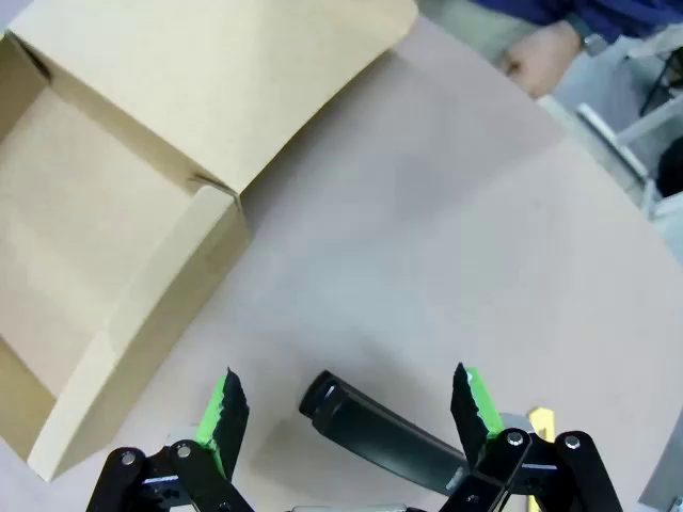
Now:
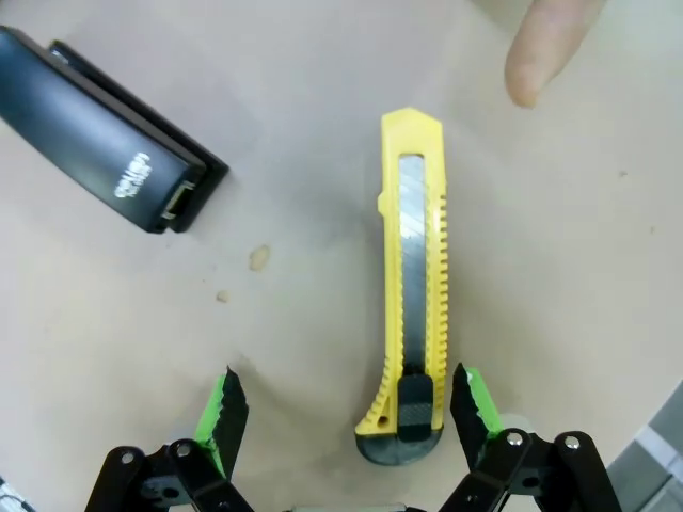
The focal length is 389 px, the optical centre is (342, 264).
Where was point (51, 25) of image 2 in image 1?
[303, 346]
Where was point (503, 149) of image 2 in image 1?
[573, 408]
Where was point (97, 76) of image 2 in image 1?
[377, 403]
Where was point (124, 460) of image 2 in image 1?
on the gripper
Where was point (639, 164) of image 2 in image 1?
[627, 387]
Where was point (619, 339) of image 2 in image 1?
[621, 469]
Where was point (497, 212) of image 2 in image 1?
hidden
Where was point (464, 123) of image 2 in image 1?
[559, 401]
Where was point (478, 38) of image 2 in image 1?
[564, 355]
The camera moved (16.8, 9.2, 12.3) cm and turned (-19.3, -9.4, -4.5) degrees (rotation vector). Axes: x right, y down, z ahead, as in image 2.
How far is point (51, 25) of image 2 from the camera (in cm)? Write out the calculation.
Match in image 1: (303, 346)
Lens distortion: too large to triangulate
Estimated depth ≈ 13.2 cm
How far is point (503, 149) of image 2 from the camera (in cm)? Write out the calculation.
Match in image 1: (573, 408)
Lens distortion: too large to triangulate
Estimated depth ≈ 14.2 cm
